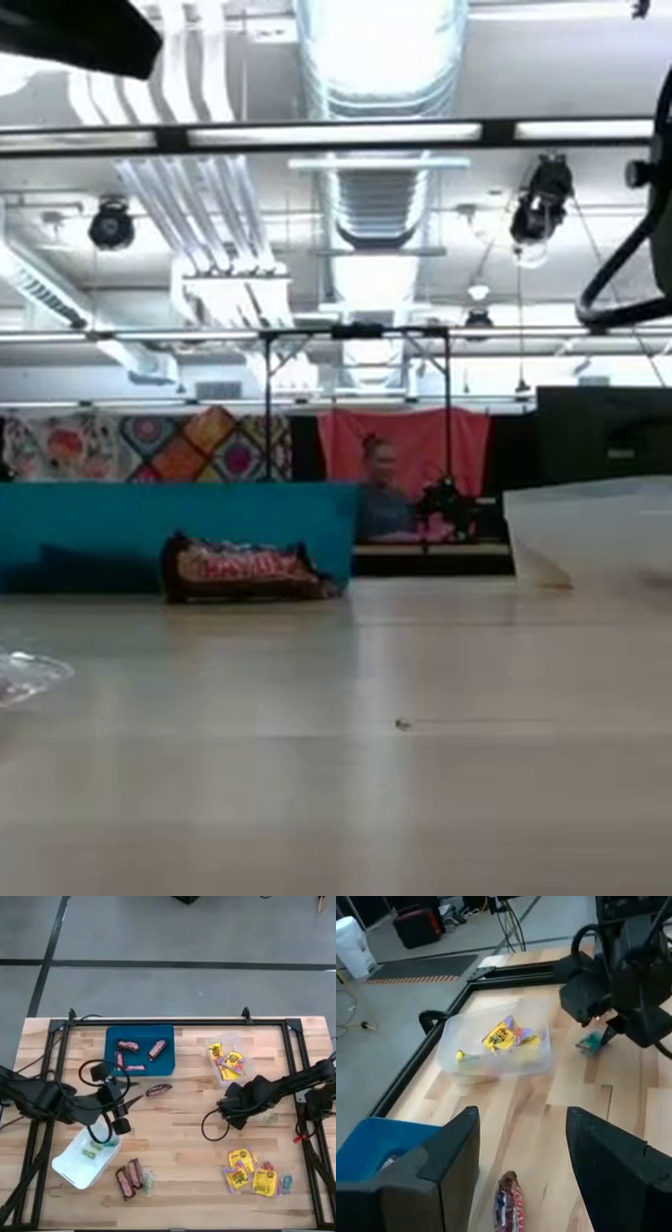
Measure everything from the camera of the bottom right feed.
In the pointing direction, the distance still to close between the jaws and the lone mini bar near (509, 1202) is 157mm.
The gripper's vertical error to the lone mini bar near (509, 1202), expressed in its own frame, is 191mm down.
